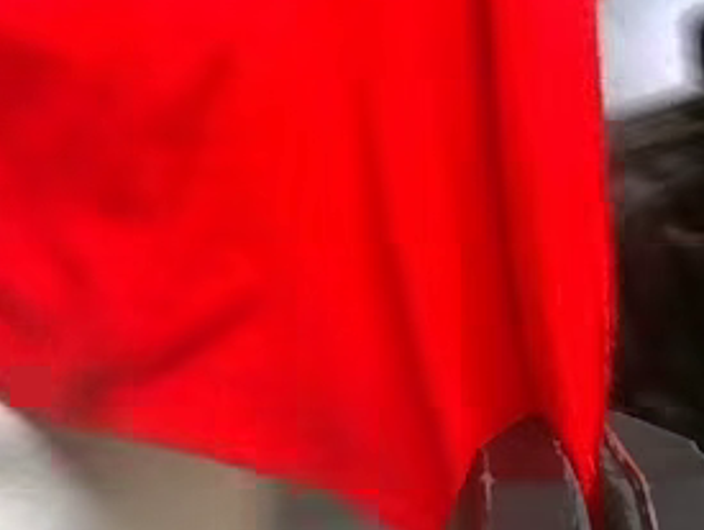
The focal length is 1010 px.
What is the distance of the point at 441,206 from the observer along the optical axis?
101 millimetres

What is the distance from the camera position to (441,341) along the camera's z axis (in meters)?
0.100

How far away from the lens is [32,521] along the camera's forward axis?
0.539ft

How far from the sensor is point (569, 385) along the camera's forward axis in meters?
0.083

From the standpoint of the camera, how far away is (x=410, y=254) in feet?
0.347

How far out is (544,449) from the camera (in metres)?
0.078

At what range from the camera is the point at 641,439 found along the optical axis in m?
0.079

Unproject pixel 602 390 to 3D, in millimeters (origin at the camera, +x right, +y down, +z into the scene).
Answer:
(22, 11, 84)

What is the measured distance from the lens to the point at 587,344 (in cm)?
8.7
